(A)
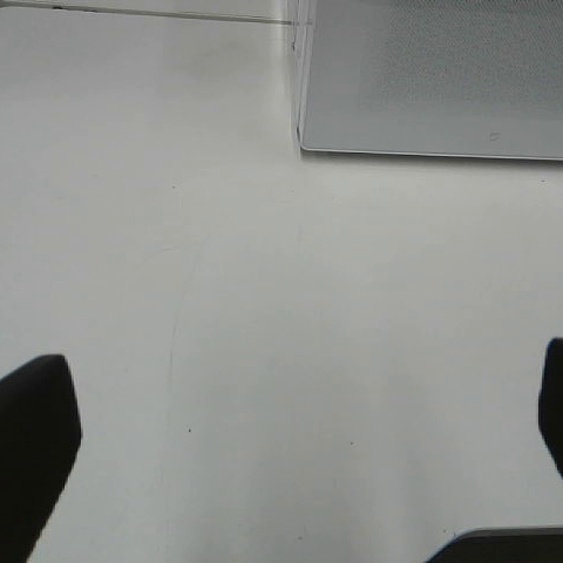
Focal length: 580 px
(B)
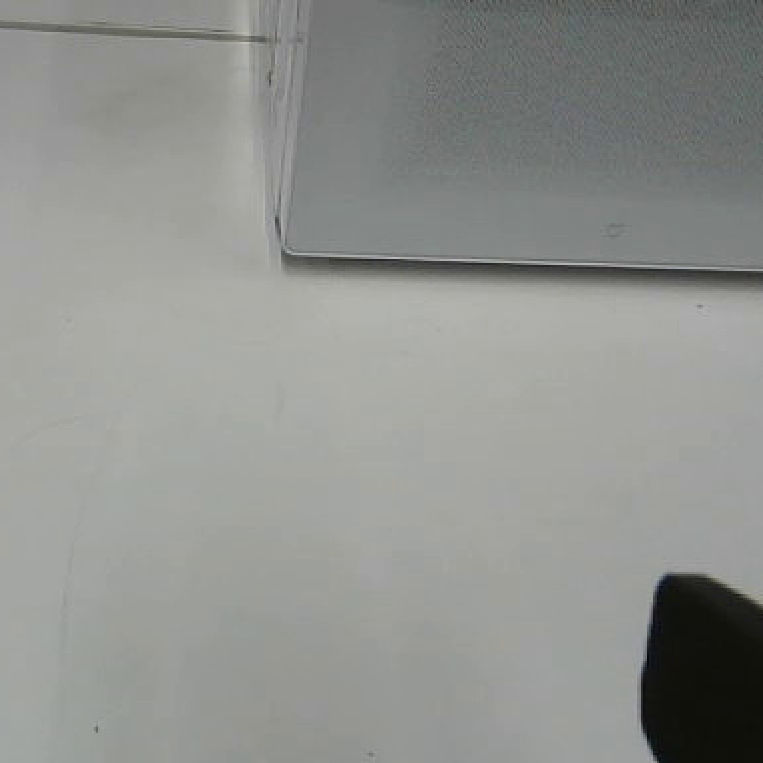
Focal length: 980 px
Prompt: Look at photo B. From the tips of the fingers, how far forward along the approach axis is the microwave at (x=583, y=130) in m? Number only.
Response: 0.402

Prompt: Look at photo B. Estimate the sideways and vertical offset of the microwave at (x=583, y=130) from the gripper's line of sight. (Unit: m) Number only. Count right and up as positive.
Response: [0.163, 0.040]

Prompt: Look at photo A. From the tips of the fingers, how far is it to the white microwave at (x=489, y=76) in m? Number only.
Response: 0.437

